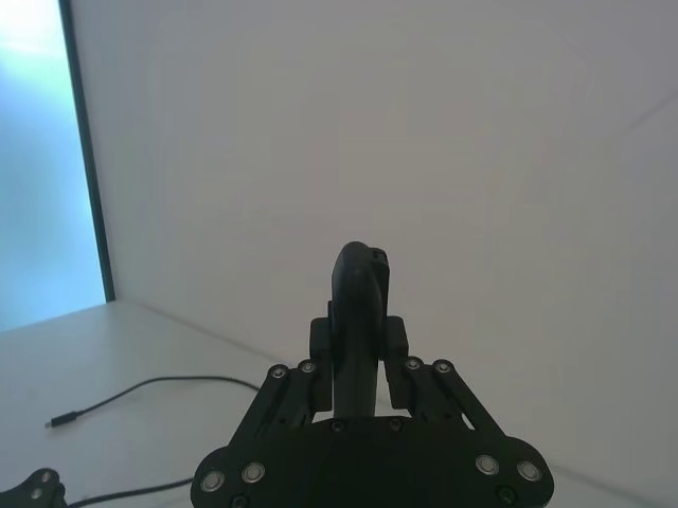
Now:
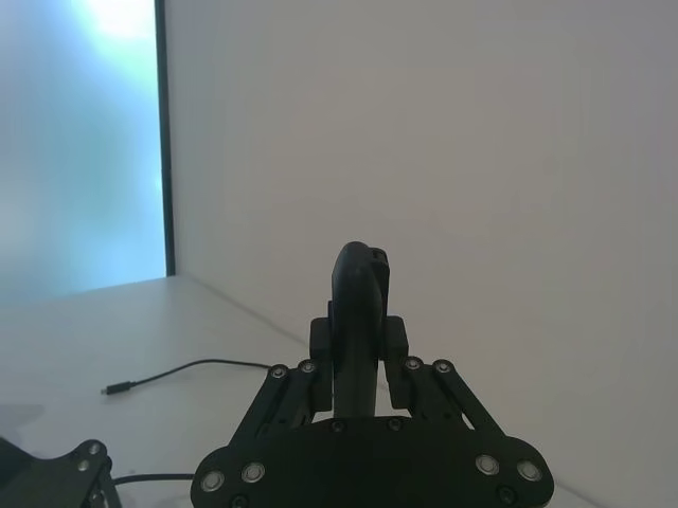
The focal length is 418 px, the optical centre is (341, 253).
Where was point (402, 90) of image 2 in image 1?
[317, 105]
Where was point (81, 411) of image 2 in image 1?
[24, 448]
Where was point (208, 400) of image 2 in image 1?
[159, 418]
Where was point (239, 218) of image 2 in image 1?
[176, 236]
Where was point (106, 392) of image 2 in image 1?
[51, 425]
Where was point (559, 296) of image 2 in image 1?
[470, 280]
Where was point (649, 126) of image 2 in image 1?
[522, 129]
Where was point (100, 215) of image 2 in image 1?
[26, 246]
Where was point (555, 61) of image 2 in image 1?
[444, 76]
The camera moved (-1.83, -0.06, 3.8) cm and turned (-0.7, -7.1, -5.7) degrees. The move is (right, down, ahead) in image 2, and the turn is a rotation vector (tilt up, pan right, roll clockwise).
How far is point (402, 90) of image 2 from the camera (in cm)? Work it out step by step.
Match in image 1: (317, 105)
Lens distortion: small
With the camera's turn undone = (317, 105) rotated by (0.7, 7.1, 5.7) degrees = (384, 100)
Shift in x = 384 - 402 = -18 px
Pixels from centre = 384 - 341 = 43 px
Depth = (focal length * move right - pixels from centre * move ahead) / shift = (418 * (-1.83) - 43 * 3.8) / (-18) = (-764.94 - 163.4) / (-18) = -928.34 / (-18) = 51.6 cm
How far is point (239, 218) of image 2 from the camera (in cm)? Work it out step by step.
Match in image 1: (176, 236)
Lens distortion: small
With the camera's turn undone = (176, 236) rotated by (0.7, 7.1, 5.7) degrees = (236, 218)
Shift in x = 236 - 239 = -3 px, too small to triangulate
Estimated depth ≈ 82.3 cm
